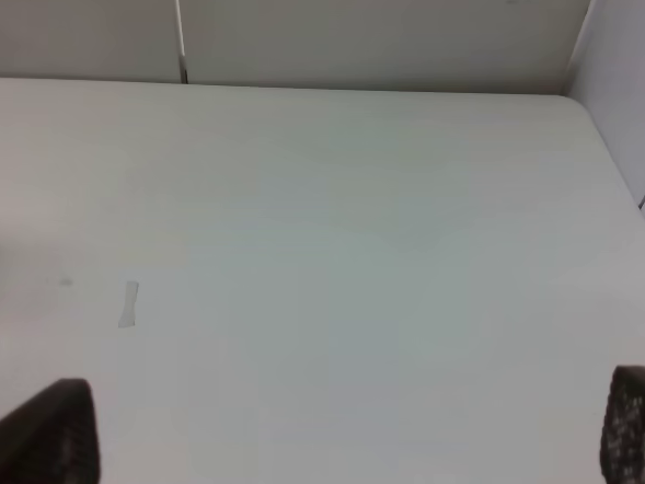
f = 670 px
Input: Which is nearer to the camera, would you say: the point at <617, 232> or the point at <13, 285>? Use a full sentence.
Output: Looking at the point at <617, 232> and the point at <13, 285>, the camera sits closer to the point at <13, 285>.
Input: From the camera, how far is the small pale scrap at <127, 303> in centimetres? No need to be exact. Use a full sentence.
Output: The camera depth at the small pale scrap at <127, 303> is 48 centimeters.
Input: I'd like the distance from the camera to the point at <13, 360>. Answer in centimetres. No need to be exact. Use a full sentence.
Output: The distance from the camera to the point at <13, 360> comes out to 44 centimeters.
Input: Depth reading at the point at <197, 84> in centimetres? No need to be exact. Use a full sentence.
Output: The camera depth at the point at <197, 84> is 69 centimeters.
